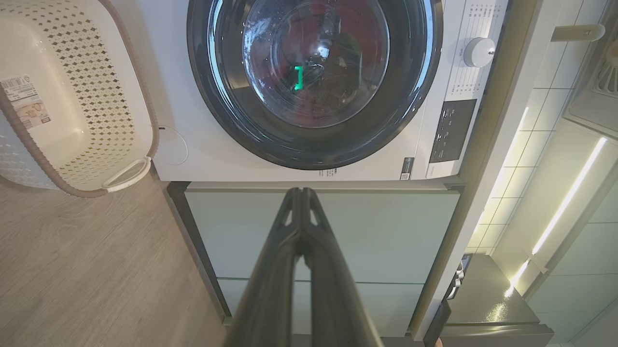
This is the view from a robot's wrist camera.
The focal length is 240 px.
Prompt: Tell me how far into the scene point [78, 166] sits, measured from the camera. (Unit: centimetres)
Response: Approx. 41.9 cm

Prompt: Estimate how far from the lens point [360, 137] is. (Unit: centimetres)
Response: Approx. 54.2 cm

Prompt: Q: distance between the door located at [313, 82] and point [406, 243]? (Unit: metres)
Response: Approx. 0.562 m

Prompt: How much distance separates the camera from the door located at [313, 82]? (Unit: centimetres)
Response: Approx. 52.8 cm

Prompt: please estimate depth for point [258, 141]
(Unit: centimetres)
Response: Approx. 54.1 cm

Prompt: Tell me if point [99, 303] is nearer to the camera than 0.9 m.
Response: Yes

